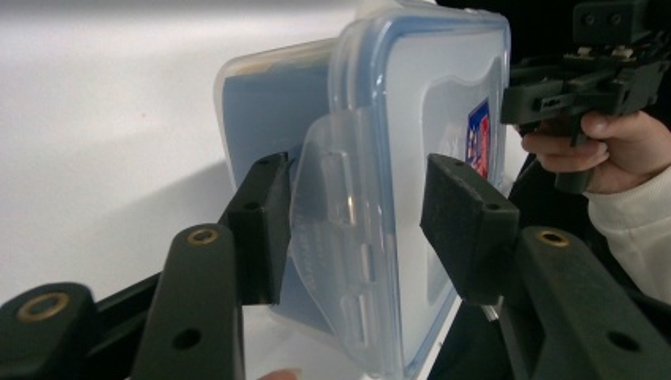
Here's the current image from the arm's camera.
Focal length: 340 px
From the camera's viewpoint, the farther of pixel (480, 292) and pixel (90, 152) is pixel (90, 152).
Pixel (76, 159) sits 0.133 m from the camera.
Between pixel (81, 103) and pixel (641, 143), the one more in the foreground is pixel (81, 103).
From the lens, pixel (291, 192) is about 0.118 m away.
In this image, the depth of pixel (336, 81) is roughly 0.095 m.
